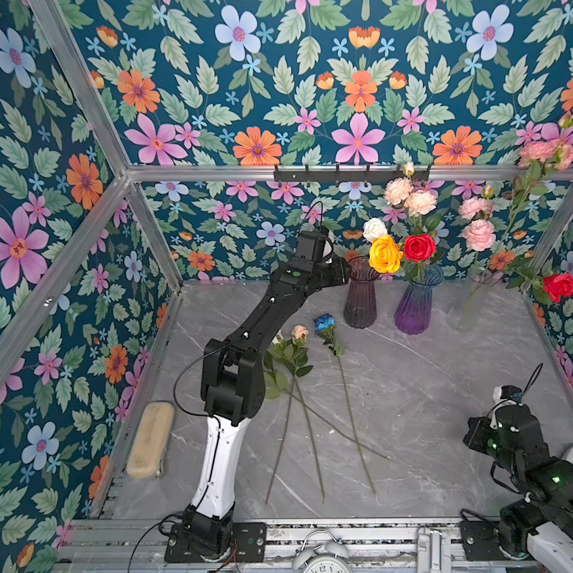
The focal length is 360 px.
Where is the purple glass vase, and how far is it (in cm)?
(414, 312), 102.0 cm
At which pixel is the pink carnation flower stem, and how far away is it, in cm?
(479, 231), 87.4 cm
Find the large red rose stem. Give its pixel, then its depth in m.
(420, 248), 0.694 m
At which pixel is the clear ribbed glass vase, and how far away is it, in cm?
(472, 303), 102.7 cm
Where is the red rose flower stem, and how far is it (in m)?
(550, 289), 0.715 m
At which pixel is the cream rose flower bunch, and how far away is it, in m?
(403, 191), 0.880 m
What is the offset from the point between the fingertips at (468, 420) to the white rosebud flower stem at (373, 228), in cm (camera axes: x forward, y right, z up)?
-8.1, -22.3, 41.7
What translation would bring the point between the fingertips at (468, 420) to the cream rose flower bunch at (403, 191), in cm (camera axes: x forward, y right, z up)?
5.4, -13.7, 53.7
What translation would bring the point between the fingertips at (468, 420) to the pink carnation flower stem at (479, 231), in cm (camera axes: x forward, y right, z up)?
4.8, 4.6, 44.1
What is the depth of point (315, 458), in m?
0.858
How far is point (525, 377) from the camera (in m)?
1.001
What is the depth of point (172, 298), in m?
1.241
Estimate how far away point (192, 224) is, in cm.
108.8
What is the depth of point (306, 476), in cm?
83.7
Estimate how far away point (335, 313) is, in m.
1.133
